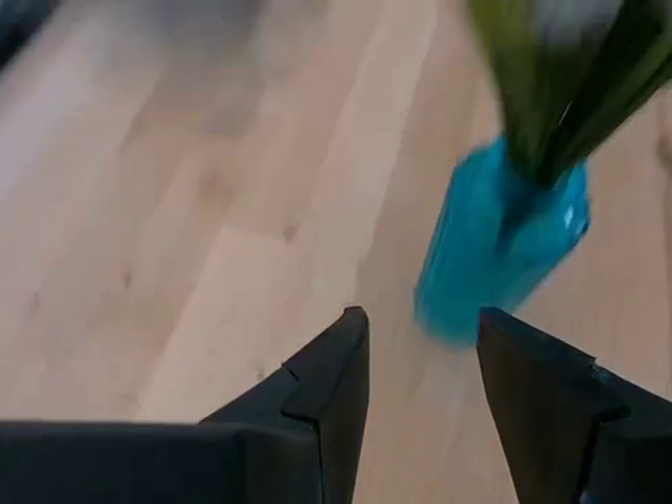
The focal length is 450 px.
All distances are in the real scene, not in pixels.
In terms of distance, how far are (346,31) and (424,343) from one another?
0.885ft

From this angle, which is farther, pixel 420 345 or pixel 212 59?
pixel 212 59

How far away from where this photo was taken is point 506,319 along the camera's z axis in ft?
0.305

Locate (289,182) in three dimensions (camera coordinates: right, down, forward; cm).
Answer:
(-3.1, -4.7, 31.1)

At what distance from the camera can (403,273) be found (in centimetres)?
27.7

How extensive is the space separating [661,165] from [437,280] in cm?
22.4

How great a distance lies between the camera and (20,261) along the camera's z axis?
0.290 meters

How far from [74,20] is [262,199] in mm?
239

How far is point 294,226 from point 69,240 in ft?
0.452

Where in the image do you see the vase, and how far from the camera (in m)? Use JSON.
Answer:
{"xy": [496, 245], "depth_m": 0.166}

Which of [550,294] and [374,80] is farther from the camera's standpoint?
[374,80]

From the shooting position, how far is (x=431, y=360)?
25.2 centimetres

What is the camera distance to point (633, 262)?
0.898 feet

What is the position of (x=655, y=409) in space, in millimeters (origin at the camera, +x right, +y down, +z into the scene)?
(43, 21, 57)

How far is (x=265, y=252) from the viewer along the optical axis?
0.941 ft

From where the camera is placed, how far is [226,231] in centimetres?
29.5

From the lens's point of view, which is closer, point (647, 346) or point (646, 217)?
point (647, 346)

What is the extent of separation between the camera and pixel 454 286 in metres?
0.204
